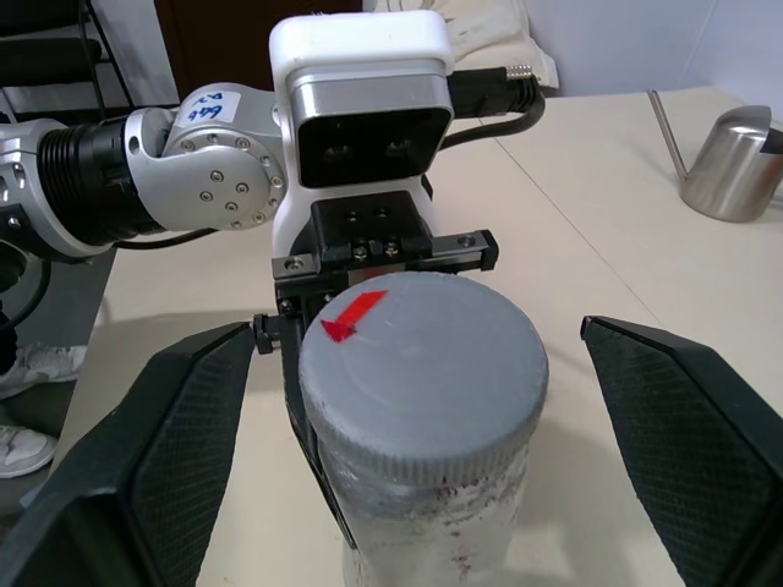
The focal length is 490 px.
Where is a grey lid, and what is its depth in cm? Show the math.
Pixel: (422, 366)
Edges: (300, 379), (547, 379)
Apparent size = 547 - 300 = 247 px
True size ≈ 4.6 cm
Distance from the camera = focal length * true size / apparent size = 490 * 4.6 / 247 = 9.1 cm
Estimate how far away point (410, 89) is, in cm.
12.2
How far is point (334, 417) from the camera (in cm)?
8.2
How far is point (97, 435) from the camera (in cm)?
6.1
